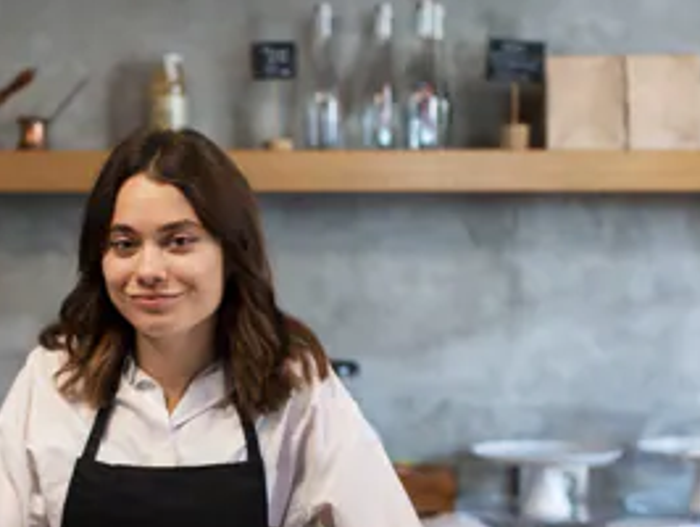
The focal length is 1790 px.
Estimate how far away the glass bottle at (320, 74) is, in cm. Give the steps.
Edges: (324, 1), (323, 149)
Physical span ≈ 32.0 cm
Apparent span = √((324 - 323)² + (149 - 1)²) = 148 px
Distance from the camera = focal length · physical span / apparent span = 1790 · 32.0 / 148 = 387.0 cm
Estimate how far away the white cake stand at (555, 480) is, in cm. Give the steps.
Edges: (470, 448), (622, 454)
Physical span ≈ 32.4 cm
Apparent span = √((622 - 470)² + (454 - 448)²) = 152 px
Distance from the camera = focal length · physical span / apparent span = 1790 · 32.4 / 152 = 381.6 cm
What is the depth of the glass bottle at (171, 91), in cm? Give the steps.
Edges: (168, 53), (168, 129)
Physical span ≈ 16.3 cm
Apparent span = 129 - 53 = 76 px
Distance from the camera = focal length · physical span / apparent span = 1790 · 16.3 / 76 = 383.9 cm
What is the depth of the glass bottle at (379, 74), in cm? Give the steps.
Edges: (379, 3), (379, 149)
Physical span ≈ 31.5 cm
Apparent span = 149 - 3 = 146 px
Distance from the camera = focal length · physical span / apparent span = 1790 · 31.5 / 146 = 386.2 cm
